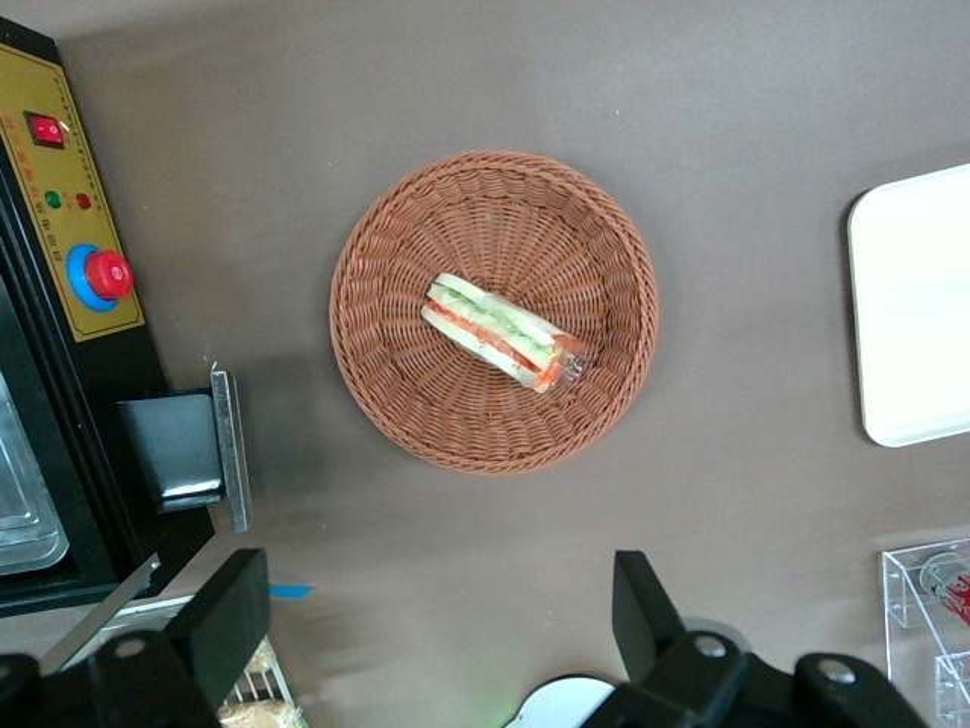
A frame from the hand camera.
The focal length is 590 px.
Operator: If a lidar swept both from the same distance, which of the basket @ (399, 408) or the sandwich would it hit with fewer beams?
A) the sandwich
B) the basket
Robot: A)
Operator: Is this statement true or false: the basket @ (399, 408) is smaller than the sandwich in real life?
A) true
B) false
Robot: B)
